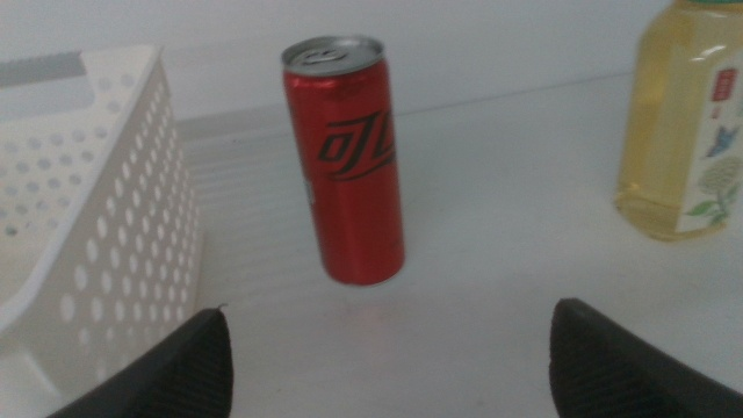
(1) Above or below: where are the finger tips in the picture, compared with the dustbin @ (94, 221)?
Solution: below
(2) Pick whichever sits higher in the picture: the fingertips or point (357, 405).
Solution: the fingertips
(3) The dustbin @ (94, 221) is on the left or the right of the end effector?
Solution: left
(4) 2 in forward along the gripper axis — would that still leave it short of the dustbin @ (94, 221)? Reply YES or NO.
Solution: YES
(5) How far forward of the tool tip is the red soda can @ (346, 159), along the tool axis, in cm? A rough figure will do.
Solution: 16 cm
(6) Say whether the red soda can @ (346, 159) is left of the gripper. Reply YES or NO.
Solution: YES
